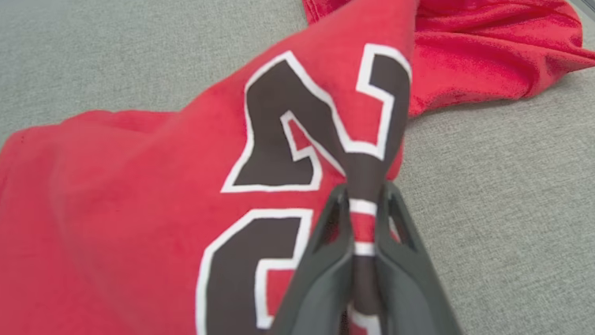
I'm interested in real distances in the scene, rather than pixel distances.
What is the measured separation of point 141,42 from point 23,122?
0.093 metres

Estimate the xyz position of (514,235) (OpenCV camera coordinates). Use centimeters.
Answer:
(10.6, 3.3, 18.0)

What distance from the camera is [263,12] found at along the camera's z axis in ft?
0.998

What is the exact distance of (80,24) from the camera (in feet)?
1.070

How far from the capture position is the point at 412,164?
0.683ft

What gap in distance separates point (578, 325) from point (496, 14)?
0.587ft

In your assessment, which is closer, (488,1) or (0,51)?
(488,1)

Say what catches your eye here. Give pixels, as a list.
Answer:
- jersey [104, 259]

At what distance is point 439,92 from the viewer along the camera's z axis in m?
0.214

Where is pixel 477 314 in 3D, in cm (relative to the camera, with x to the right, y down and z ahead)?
(7.9, 6.5, 16.4)

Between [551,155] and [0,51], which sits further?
[0,51]

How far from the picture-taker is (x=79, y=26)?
324mm

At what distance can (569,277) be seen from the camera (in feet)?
0.542

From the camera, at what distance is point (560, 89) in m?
0.226

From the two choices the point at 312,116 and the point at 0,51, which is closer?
the point at 312,116

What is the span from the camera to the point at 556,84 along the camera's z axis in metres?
0.229

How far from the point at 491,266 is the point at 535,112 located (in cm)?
10.6

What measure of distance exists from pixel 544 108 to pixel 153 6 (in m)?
0.303
